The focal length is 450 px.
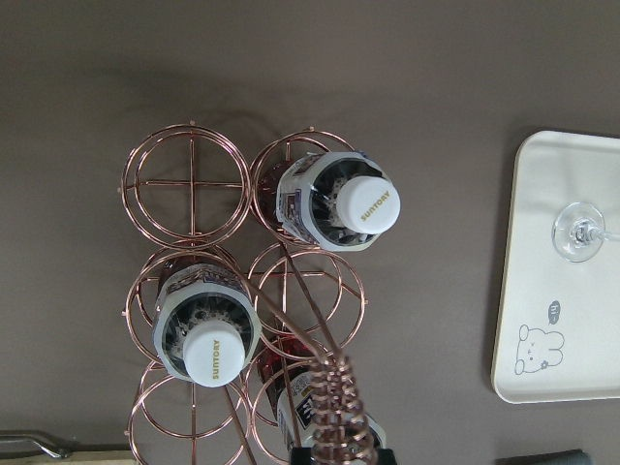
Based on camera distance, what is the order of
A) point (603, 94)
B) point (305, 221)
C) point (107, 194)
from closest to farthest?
1. point (305, 221)
2. point (107, 194)
3. point (603, 94)

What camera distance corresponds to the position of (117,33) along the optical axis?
39.1 cm

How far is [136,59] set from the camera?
39.7 cm

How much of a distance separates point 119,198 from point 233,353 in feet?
0.796

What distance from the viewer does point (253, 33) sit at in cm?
41.6

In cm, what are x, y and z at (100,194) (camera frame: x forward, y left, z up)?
(40.2, 18.7, 3.7)

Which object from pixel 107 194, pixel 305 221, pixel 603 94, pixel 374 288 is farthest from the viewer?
pixel 603 94

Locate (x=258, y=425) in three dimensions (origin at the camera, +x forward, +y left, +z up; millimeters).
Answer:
(458, 53, -194)

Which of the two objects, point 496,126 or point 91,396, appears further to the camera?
point 496,126

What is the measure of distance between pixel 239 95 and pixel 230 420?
31.5cm

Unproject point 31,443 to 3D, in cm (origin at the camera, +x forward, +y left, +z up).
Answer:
(40.7, 25.4, -18.9)

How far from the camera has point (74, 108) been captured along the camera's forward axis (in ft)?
1.280

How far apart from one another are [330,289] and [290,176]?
0.184m

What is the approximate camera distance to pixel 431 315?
1.596 feet

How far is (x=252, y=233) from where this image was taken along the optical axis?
433 mm

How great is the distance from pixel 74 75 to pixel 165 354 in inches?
10.78

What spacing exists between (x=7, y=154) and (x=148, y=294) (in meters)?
0.168

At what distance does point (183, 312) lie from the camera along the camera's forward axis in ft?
0.821

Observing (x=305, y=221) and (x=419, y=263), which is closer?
(x=305, y=221)

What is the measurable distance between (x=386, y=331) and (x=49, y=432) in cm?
33.6

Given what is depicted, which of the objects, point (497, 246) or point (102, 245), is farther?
point (497, 246)

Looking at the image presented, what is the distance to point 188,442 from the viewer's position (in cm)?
44.5

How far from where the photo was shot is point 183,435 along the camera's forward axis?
43.1cm
